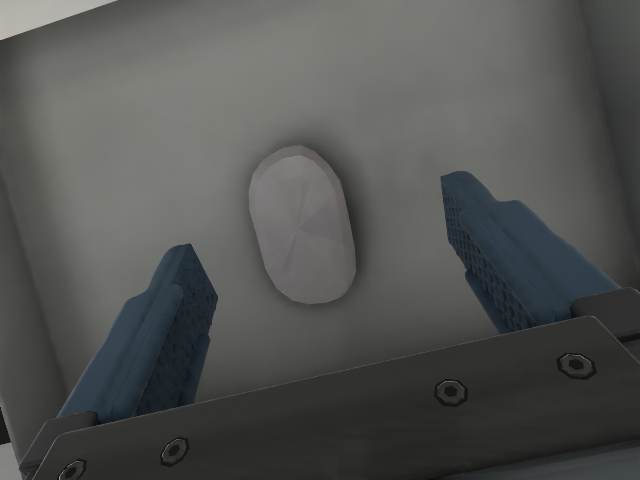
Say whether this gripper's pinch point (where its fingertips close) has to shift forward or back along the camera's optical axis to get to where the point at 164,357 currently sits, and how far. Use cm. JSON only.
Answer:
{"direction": "back", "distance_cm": 4.1}

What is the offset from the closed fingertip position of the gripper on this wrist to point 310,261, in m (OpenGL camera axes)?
(-0.006, -0.012, -0.079)

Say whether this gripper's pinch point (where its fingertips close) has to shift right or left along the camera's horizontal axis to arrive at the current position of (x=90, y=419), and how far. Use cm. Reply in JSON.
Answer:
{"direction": "left", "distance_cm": 5.0}

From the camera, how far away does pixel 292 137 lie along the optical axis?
0.831 ft

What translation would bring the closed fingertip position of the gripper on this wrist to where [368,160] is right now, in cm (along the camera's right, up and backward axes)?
(3.0, 5.0, -9.7)

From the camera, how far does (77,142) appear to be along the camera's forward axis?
0.871 feet

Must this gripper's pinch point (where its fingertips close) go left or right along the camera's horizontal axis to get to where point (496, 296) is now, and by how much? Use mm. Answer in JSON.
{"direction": "right", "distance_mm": 49}

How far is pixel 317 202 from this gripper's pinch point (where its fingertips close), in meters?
0.081

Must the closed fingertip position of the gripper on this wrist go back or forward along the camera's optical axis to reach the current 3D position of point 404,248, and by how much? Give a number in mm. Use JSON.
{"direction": "forward", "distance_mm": 98}

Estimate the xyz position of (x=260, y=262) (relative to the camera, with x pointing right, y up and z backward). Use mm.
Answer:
(-39, -15, -260)

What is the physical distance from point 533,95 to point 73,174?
0.980ft

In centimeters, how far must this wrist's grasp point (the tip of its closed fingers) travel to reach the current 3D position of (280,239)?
8.5

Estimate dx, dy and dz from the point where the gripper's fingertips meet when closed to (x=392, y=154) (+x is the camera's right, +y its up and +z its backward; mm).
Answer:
(45, 54, -95)

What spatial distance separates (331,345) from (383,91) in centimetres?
16.5

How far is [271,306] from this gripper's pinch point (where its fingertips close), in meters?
0.120

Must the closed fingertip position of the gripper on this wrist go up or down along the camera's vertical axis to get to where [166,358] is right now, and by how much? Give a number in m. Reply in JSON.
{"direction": "down", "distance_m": 0.034}

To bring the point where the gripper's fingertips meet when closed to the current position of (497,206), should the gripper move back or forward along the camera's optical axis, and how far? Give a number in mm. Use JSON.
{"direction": "back", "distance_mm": 40}

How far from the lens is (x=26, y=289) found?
10.47 inches

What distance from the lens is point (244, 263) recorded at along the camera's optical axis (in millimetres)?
261

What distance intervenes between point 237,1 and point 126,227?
0.163 m
